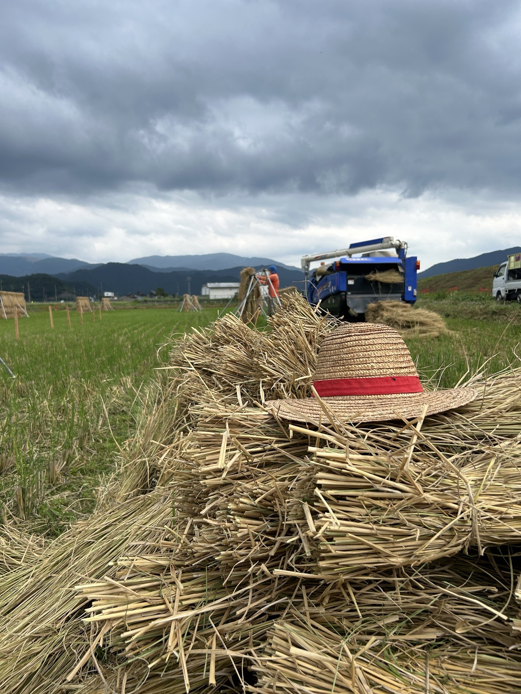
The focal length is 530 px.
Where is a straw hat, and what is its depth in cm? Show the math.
Position in the image: (367, 381)
Opposite edges: (267, 401), (475, 391)
Span in the image = sqrt((475 - 267)^2 + (401 - 391)^2) = 208 px
True span ≈ 34.8 cm
Distance from the camera = focal length * true span / span in the image = 530 * 34.8 / 208 = 88.7 cm
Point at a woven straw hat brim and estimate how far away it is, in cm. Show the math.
Position in the image: (372, 406)
Opposite edges: (268, 408), (476, 396)
Span in the image = sqrt((476 - 268)^2 + (408 - 396)^2) = 208 px
True span ≈ 33.2 cm
Distance from the camera = focal length * true span / span in the image = 530 * 33.2 / 208 = 84.6 cm
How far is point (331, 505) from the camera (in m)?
0.75
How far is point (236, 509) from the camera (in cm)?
78.7
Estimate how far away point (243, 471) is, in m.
0.82
